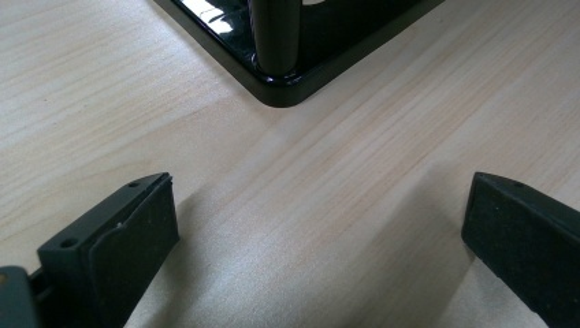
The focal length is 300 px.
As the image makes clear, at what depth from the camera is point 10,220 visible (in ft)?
0.32

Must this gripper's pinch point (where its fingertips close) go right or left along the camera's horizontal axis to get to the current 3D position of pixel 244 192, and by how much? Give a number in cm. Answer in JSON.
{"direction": "left", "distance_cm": 2.6}

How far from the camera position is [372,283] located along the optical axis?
90 millimetres

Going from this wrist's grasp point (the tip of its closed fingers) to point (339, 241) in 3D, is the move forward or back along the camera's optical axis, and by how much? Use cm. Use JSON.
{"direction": "back", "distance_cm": 1.8}

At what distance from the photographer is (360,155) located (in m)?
0.11

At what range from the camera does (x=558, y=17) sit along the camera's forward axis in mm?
145

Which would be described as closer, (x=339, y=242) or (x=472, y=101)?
(x=339, y=242)

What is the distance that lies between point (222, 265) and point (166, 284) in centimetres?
1.7

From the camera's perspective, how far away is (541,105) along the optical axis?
0.396 feet

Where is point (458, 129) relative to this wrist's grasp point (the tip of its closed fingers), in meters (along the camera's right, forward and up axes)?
(0.056, 0.002, 0.021)

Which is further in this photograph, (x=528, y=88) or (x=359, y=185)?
(x=528, y=88)

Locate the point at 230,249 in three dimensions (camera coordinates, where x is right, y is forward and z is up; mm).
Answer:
(-19, 95, -27)

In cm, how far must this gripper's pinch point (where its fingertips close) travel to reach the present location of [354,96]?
4.0

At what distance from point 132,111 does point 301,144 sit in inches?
2.71

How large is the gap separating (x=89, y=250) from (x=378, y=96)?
109 millimetres

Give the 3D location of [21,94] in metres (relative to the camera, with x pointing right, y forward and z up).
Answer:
(-0.110, 0.121, 0.028)

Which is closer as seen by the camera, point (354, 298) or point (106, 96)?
point (354, 298)

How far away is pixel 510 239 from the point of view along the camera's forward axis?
71 mm

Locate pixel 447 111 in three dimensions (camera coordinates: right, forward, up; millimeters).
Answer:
(64, 119, 21)

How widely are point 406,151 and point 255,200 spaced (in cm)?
5.9

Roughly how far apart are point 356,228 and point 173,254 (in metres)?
0.06

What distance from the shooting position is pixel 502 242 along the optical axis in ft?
0.24

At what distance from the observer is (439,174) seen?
0.11 meters

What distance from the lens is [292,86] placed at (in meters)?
0.11
